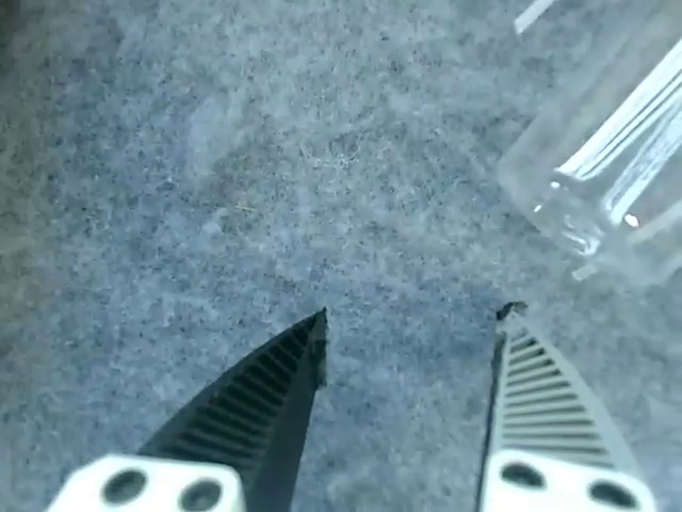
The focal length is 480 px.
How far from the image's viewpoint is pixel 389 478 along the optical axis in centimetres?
13.0

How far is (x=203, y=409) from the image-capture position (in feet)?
0.303

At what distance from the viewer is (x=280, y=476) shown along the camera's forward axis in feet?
0.310

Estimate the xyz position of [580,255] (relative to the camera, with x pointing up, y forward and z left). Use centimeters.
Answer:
(0.0, 12.4, -6.1)

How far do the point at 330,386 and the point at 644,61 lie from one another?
11.7 centimetres

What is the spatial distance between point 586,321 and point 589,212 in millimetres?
28

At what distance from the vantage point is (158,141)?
0.145 metres

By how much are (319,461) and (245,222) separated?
7.0 cm

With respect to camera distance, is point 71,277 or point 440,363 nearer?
point 440,363

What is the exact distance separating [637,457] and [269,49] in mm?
145

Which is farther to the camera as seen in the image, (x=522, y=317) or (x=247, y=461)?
(x=522, y=317)

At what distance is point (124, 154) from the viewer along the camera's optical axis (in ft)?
0.485

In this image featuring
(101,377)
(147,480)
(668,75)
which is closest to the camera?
(147,480)

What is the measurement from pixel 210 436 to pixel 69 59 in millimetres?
129

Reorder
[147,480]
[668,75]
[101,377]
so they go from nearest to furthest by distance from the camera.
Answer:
[147,480]
[668,75]
[101,377]

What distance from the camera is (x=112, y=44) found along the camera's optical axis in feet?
0.487

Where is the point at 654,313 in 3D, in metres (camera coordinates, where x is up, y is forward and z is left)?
(-0.014, 0.120, -0.078)

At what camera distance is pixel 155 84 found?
5.73 inches

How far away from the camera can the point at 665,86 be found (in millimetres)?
120

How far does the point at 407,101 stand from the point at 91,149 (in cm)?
9.8

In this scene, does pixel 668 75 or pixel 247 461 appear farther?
pixel 668 75

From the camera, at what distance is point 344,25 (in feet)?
0.444

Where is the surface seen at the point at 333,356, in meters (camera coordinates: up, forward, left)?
(-0.028, 0.134, 0.002)
